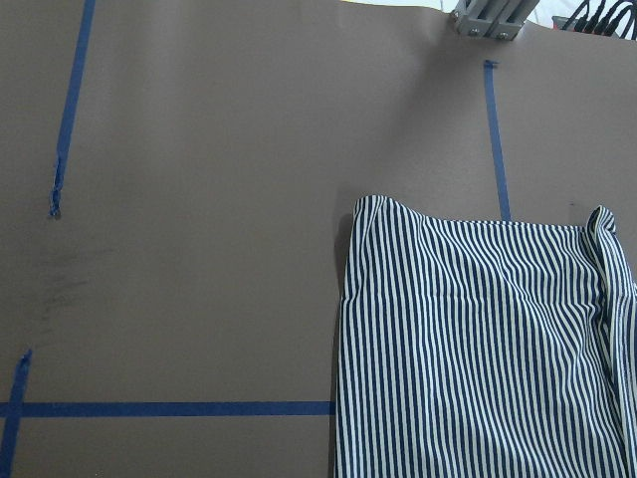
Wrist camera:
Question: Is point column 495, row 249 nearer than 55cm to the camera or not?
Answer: yes

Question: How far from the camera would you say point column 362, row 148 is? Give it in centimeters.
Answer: 43.6cm

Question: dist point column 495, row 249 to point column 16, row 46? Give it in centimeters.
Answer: 46.9cm

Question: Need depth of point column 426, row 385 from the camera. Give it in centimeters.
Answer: 37.3cm

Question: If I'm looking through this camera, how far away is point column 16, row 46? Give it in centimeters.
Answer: 41.2cm

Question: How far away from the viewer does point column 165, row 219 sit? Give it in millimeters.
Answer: 386mm

